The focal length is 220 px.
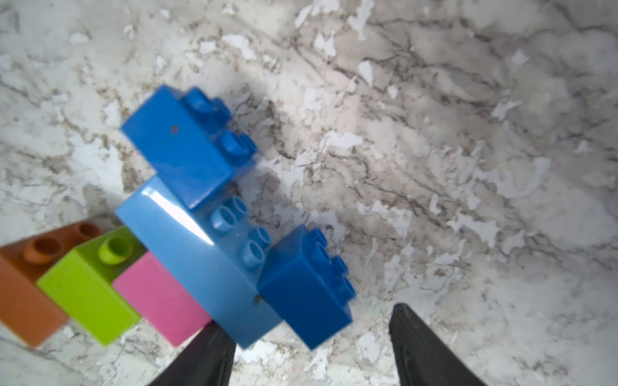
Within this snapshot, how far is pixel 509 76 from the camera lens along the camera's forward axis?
0.312ft

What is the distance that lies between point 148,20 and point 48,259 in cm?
9.1

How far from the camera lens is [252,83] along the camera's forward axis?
9.4 centimetres

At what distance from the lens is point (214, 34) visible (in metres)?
0.090

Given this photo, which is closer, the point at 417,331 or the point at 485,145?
the point at 417,331

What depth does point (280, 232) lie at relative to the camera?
0.350 feet

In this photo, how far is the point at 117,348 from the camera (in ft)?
0.385

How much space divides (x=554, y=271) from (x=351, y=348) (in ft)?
0.363

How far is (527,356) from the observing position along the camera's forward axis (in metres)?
0.123

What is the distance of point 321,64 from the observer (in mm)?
93

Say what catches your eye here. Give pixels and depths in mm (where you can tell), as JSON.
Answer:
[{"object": "pink brick", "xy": [159, 298], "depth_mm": 74}, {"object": "orange brick", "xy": [15, 290]}, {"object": "lime green brick", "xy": [84, 290], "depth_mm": 71}]

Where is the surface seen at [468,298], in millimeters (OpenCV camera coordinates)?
(83, 51, 115)

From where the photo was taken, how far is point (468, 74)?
3.72 inches

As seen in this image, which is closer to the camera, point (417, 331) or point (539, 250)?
point (417, 331)

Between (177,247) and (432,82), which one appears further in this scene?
(432,82)

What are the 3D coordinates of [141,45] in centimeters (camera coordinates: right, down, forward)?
(-6.8, -5.6, 9.0)

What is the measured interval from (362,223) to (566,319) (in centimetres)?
12.4

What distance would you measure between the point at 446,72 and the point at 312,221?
0.084 metres
